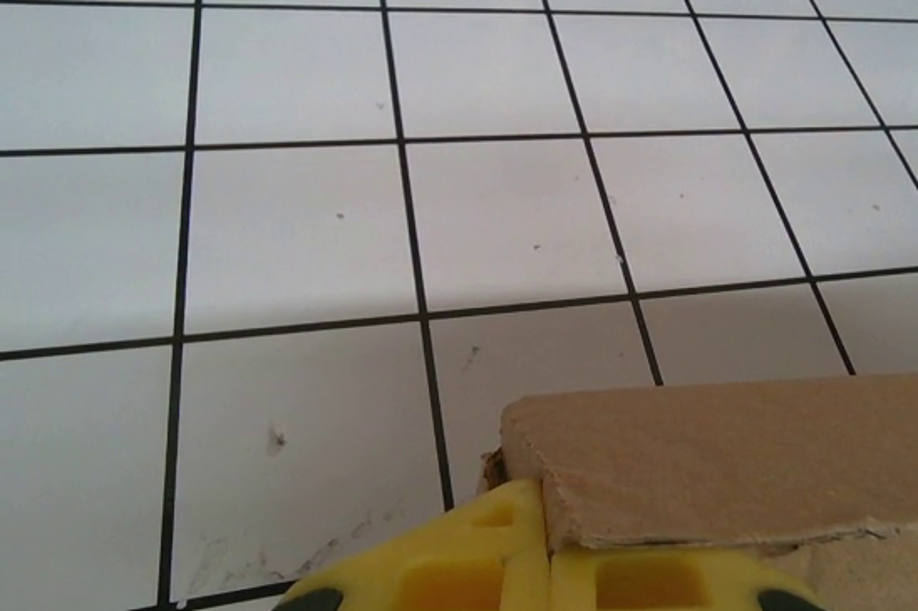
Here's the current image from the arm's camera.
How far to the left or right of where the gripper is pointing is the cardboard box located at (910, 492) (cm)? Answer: 5.0 centimeters to the right
